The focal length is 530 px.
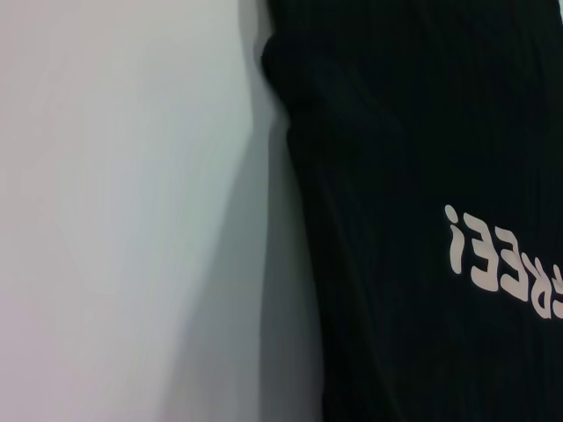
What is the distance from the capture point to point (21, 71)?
190 millimetres

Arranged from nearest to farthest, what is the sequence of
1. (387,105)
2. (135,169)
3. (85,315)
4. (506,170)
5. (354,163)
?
(85,315), (135,169), (354,163), (387,105), (506,170)

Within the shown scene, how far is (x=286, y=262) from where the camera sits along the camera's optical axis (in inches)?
9.70

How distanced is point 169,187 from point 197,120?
0.129 ft

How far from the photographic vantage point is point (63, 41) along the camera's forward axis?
0.21 metres

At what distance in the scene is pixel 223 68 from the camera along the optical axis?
261mm

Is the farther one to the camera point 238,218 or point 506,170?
point 506,170

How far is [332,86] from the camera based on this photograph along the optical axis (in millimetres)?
288

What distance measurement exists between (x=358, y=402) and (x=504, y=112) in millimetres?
346

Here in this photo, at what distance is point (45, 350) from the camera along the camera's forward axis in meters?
0.17

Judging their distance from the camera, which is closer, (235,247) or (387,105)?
(235,247)

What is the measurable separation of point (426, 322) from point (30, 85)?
22.7cm

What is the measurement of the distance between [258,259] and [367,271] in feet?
0.21

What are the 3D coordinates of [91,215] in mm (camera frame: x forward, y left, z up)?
(190, 65, 0)

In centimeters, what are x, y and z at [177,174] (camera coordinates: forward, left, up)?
(22.1, 4.0, 1.7)

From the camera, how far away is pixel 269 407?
0.21 m

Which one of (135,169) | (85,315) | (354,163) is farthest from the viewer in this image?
(354,163)

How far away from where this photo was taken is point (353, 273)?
250 mm

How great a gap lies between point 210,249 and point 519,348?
24.8 cm

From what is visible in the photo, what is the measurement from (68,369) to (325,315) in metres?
0.12

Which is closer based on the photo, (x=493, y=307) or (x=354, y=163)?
(x=354, y=163)

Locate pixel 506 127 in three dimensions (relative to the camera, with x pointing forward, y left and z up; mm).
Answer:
(475, -203, 77)

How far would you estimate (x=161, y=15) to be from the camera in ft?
0.80
